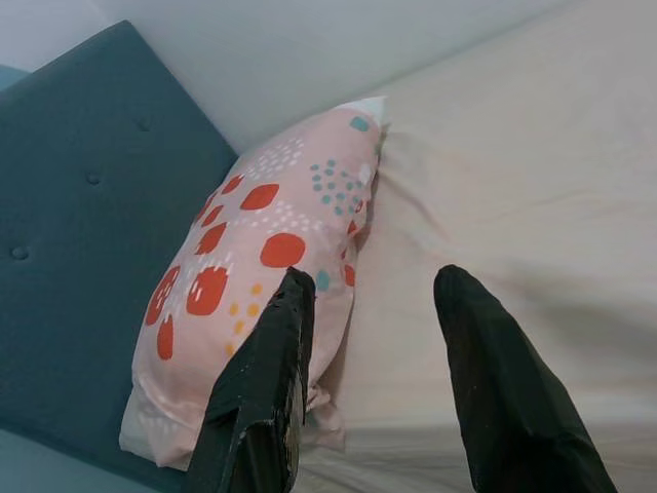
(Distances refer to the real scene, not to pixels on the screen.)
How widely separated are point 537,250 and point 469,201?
0.140 metres

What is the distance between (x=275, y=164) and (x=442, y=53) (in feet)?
1.843

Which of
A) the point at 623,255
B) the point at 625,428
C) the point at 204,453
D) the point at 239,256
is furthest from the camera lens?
the point at 239,256

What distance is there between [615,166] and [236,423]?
0.613 metres

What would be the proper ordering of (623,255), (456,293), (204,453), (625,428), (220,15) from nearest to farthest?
(204,453), (456,293), (625,428), (623,255), (220,15)

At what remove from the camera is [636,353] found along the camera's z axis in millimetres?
384

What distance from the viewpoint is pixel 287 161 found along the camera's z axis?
673mm

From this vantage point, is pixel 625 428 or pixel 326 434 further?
pixel 326 434

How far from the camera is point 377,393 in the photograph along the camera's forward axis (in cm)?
49.8

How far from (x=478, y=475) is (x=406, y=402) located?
1.390ft

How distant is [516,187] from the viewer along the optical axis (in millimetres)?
592

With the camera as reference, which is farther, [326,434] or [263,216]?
[263,216]

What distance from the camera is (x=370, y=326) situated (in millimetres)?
566

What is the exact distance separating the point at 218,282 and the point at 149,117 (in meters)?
0.685

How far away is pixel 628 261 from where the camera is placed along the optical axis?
0.441 meters

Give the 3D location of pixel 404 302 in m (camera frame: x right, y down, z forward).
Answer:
(0.099, 0.073, 0.562)

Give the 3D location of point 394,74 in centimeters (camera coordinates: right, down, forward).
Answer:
(15.8, -42.8, 103.8)

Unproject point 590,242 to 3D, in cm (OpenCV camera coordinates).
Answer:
(29.7, -0.6, 47.8)

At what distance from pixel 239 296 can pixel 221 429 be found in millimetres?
449

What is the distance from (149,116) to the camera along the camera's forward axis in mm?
1026

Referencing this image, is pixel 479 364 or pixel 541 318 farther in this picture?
pixel 541 318

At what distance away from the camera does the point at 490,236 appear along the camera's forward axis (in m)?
0.558

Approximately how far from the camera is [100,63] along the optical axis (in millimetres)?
941
